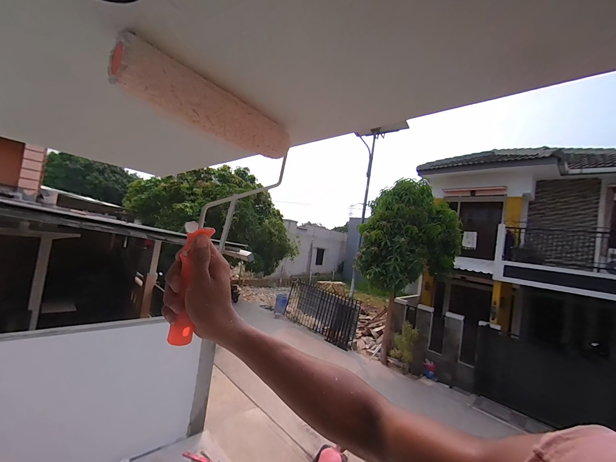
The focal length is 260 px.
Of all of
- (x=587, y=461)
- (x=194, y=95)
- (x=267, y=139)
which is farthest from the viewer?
(x=267, y=139)

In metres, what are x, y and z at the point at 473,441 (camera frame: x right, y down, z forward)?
(0.161, 0.204, 0.252)

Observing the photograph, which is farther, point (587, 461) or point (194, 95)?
point (194, 95)

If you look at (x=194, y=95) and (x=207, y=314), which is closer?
(x=194, y=95)

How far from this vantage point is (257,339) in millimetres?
342

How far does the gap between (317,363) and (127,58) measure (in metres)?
0.405

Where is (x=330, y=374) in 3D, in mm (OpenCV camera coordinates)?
(31, 196, 356)

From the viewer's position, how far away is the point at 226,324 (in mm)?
329

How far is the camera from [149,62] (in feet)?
0.824

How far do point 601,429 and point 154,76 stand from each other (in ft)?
1.599

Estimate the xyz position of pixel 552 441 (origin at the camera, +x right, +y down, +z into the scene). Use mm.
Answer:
(185, 159, 196)

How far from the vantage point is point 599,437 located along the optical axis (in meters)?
0.191

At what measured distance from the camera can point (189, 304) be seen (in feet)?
1.044

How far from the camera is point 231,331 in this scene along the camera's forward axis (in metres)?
0.331

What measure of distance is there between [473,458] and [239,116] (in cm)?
44.3

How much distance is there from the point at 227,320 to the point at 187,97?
0.874ft

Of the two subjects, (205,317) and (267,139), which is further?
(267,139)

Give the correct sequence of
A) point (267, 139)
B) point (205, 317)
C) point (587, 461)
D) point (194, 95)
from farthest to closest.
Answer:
point (267, 139), point (205, 317), point (194, 95), point (587, 461)

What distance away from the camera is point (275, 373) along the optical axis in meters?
0.344

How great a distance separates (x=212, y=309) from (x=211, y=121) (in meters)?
0.229

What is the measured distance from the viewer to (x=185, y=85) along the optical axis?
277 mm

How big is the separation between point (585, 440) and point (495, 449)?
0.221 feet

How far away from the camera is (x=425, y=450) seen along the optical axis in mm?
266
